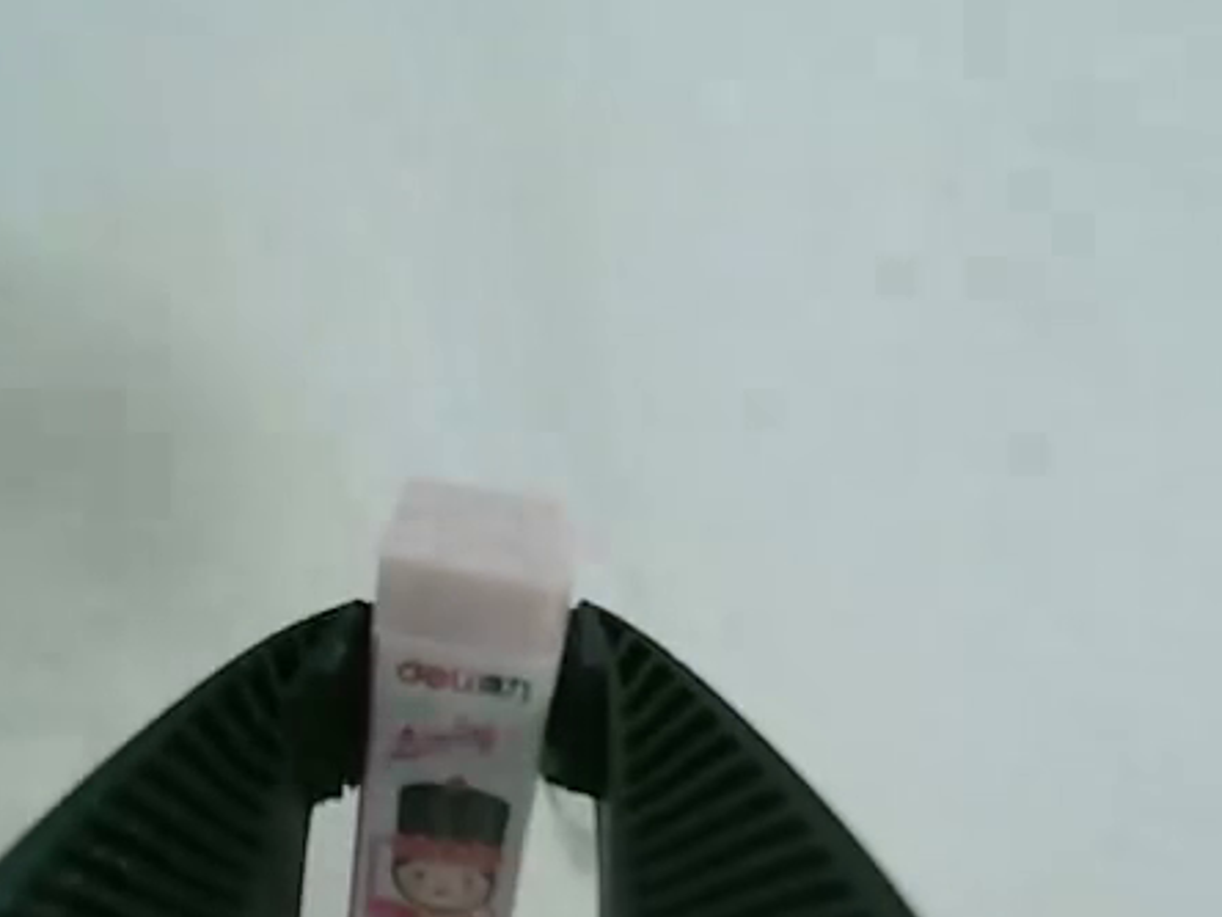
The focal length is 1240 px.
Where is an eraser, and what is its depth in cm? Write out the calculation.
Location: (455, 780)
Opposite edges: (366, 761), (535, 781)
Size in the image = √((535 − 366)² + (781 − 761)²) = 170 px
Physical size ≈ 1.8 cm
Distance from the camera = focal length × physical size ÷ size in the image = 1240 × 1.8 ÷ 170 = 13.1 cm
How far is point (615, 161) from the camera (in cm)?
21.5
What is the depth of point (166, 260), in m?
0.22
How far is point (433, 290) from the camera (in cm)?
21.7
